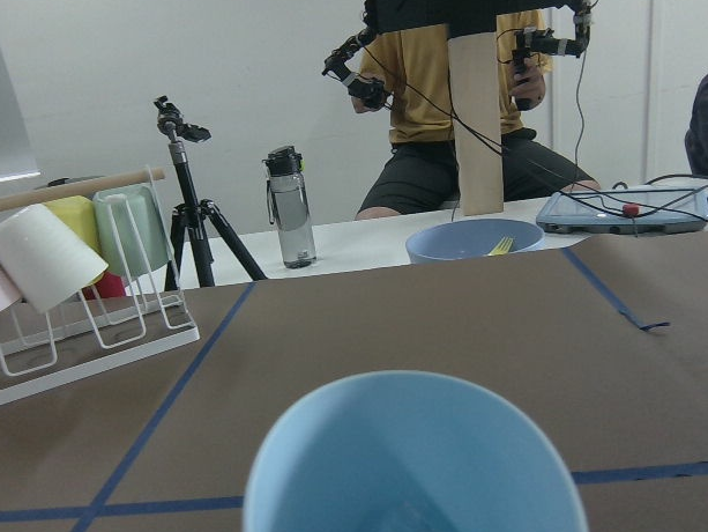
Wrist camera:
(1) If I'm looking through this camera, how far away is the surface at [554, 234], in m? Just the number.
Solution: 1.036
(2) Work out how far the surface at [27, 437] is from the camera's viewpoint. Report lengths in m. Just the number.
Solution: 0.434
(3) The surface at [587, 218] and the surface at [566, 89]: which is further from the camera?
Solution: surface at [566, 89]
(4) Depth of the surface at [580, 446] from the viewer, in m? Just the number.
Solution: 0.331
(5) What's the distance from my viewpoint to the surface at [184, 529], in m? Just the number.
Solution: 0.316
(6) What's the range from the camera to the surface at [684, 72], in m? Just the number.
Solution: 2.349
